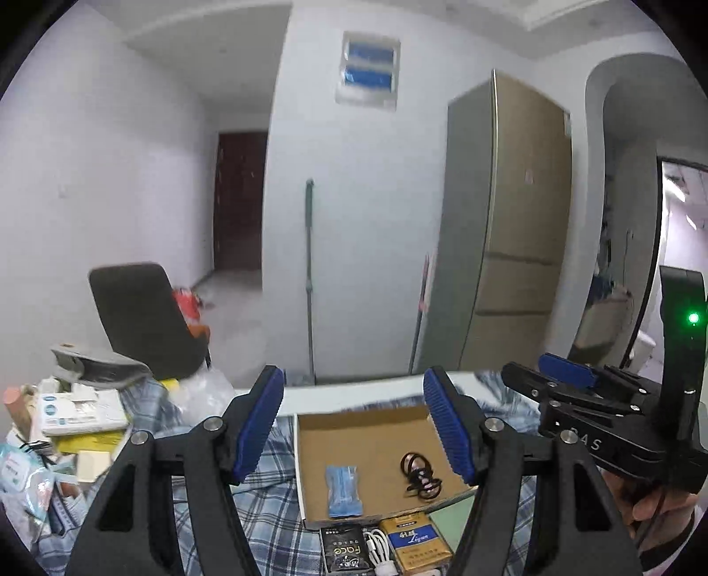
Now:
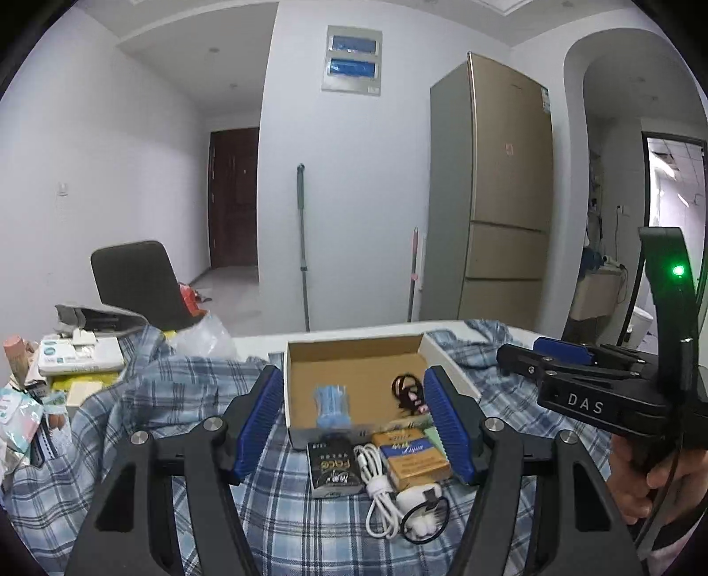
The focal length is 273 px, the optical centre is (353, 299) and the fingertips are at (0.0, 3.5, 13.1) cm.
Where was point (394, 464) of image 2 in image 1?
[401, 556]
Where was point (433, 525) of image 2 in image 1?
out of view
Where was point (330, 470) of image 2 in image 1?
[342, 556]
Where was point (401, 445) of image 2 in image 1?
[408, 533]
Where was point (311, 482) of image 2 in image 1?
[325, 564]
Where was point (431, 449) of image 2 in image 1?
[435, 539]
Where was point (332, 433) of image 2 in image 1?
[344, 521]
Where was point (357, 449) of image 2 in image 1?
[366, 533]
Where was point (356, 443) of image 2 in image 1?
[365, 526]
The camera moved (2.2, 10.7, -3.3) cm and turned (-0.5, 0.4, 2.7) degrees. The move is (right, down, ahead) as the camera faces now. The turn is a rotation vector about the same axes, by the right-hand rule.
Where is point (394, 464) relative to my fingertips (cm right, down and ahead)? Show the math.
Same point in image 1: (401, 556)
Lens distortion: too large to triangulate
Depth by eye: about 21.9 cm
Right of the camera: about 3.9 cm
Down from the camera: about 15.4 cm
From the fingertips = (right, down, depth) - fingertips = (3.9, 15.4, 21.9) - (0.0, 3.5, 13.1) = (3.9, 11.9, 8.8) cm
Between the fingers? no
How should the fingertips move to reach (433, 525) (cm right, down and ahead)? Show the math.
Same point in image 1: out of view, so can't triangulate
Depth by eye: about 16.9 cm
Right of the camera: about 7.0 cm
Down from the camera: about 19.8 cm
From the fingertips = (right, down, depth) - fingertips = (7.0, 19.8, 16.9) - (0.0, 3.5, 13.1) = (7.0, 16.3, 3.8) cm
Between the fingers? no
